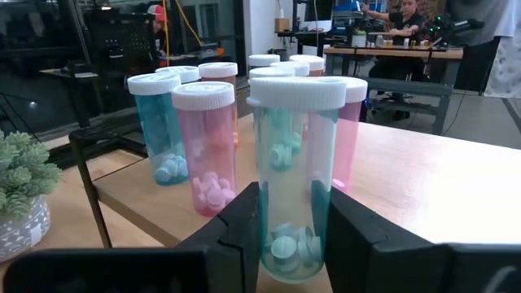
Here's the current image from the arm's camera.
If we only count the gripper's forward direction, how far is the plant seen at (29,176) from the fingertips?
Roughly 0.146 m.

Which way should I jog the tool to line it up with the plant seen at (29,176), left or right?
Left.

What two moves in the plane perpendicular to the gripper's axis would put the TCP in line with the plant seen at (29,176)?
0.255 m to the left, 0.068 m down.

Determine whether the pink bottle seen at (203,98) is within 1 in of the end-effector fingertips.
No.

